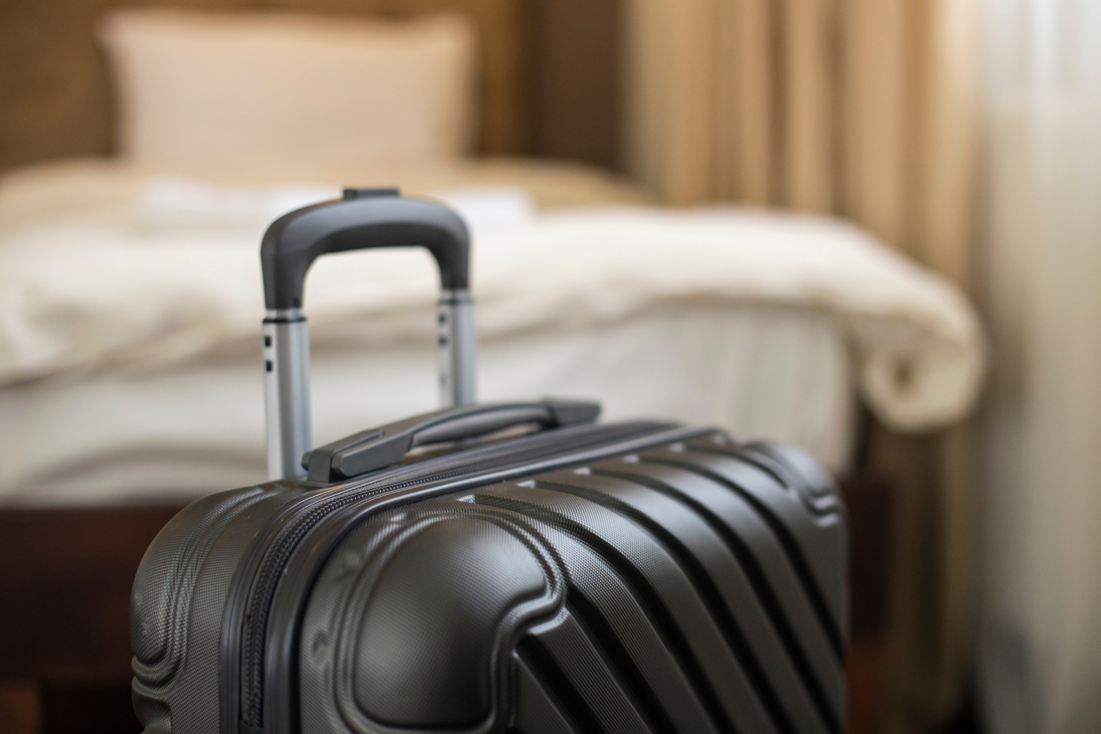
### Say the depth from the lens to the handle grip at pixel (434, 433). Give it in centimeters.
85.2 cm

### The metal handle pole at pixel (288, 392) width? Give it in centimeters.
2.5 cm

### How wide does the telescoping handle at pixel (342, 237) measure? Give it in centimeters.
15.6 cm

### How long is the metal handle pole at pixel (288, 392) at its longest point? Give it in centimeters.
10.0 cm

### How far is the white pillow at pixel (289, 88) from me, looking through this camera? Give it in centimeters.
265.0 cm

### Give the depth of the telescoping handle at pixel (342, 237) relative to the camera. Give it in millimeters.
833 mm

